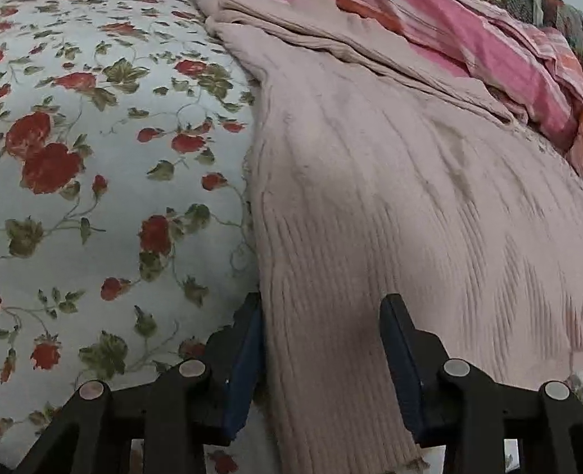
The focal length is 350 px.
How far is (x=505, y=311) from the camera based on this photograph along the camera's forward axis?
14.1 cm

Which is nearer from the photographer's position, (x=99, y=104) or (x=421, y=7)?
(x=99, y=104)

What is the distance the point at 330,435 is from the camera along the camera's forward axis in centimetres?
9.9

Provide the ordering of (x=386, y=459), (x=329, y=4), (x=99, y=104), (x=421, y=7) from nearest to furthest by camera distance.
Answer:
(x=386, y=459)
(x=99, y=104)
(x=329, y=4)
(x=421, y=7)

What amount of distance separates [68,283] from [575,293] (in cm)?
26.9

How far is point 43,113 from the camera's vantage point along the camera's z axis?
11.0cm

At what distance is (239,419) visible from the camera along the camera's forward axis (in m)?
0.074

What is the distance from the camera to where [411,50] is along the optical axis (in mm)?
402

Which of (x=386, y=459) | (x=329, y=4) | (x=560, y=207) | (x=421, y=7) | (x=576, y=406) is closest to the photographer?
(x=576, y=406)

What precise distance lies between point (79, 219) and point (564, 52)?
85.7 centimetres

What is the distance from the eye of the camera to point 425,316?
0.399 feet

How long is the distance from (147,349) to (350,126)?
131 mm

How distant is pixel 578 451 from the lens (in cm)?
4.1

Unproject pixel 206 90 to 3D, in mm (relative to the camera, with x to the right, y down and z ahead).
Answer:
(-44, -71, 156)

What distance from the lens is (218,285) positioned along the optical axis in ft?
0.373

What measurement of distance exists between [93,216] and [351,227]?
9.3 centimetres

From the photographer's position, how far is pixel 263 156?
13.4 cm

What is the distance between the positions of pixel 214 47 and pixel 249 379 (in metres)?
0.193

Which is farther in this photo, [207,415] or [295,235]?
[295,235]

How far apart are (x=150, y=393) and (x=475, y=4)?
26.55 inches

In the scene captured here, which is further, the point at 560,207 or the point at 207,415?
the point at 560,207

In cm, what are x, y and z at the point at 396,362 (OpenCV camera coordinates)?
(2.8, 3.5, 8.8)

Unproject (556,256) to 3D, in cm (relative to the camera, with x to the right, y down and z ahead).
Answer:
(17.1, 1.6, 17.6)
